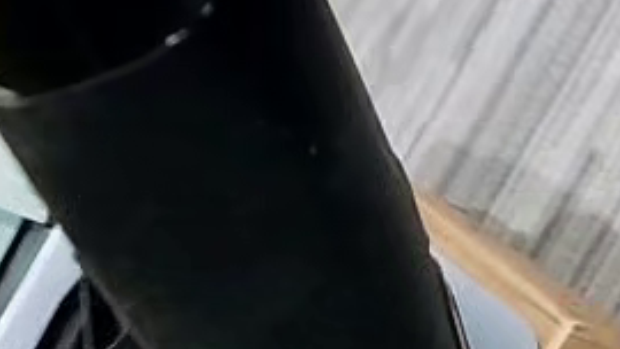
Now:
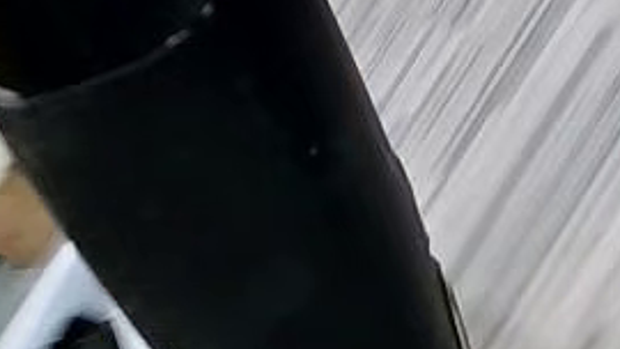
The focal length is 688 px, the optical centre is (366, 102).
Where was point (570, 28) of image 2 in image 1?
out of view
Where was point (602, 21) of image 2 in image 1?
out of view
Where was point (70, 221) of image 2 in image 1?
on the gripper
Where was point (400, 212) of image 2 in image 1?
on the gripper
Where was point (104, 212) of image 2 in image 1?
on the gripper
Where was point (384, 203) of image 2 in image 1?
on the gripper
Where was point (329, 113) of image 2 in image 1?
on the gripper
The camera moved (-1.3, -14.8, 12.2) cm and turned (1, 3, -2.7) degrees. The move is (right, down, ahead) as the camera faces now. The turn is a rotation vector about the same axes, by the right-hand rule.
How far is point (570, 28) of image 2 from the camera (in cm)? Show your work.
Match in image 1: out of view, so can't triangulate
Estimated depth ≈ 95.3 cm
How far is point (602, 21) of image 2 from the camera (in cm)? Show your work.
Match in image 1: out of view, so can't triangulate
Estimated depth ≈ 91.7 cm
